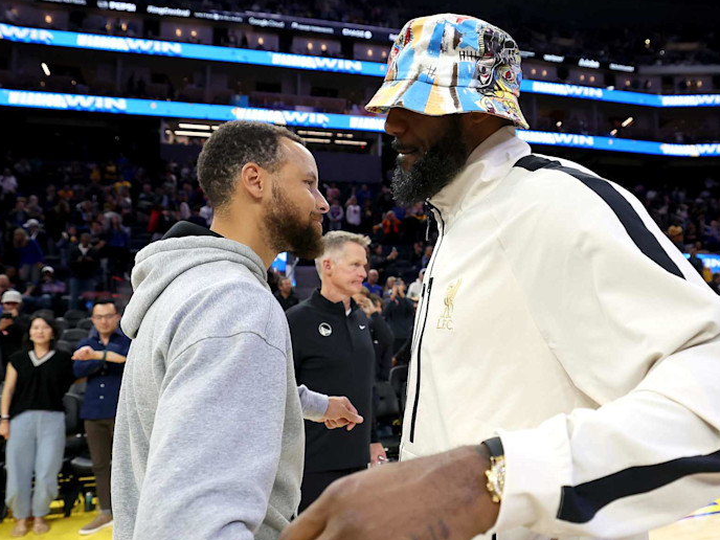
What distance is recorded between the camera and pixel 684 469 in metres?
0.66

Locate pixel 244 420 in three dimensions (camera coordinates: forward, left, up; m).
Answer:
(1.11, 0.22, -0.29)

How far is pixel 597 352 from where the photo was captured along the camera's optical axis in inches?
35.0

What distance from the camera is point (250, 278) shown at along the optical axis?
1421mm

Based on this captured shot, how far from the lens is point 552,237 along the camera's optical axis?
38.2 inches

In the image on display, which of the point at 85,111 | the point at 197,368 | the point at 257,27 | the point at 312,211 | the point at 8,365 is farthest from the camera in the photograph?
the point at 257,27

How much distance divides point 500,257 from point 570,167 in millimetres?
219

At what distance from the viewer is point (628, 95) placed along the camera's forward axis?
29.4 m

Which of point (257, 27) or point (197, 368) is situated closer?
point (197, 368)

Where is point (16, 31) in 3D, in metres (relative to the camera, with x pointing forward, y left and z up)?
(21.11, 12.38, 8.57)

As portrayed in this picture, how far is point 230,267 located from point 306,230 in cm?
42

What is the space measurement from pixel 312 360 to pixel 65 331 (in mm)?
5283

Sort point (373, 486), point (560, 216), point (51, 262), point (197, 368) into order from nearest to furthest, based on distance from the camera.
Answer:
point (373, 486), point (560, 216), point (197, 368), point (51, 262)

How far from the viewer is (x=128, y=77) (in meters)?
23.6

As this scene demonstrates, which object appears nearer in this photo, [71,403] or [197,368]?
[197,368]

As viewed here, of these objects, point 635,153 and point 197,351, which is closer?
point 197,351

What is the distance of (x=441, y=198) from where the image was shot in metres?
1.33

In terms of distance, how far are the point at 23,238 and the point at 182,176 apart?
31.3ft

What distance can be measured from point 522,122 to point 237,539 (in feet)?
3.16

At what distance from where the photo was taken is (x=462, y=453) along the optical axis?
0.62m

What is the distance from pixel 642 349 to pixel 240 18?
1047 inches

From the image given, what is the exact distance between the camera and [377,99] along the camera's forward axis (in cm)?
124

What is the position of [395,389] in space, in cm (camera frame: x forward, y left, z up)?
(625, -37, -128)
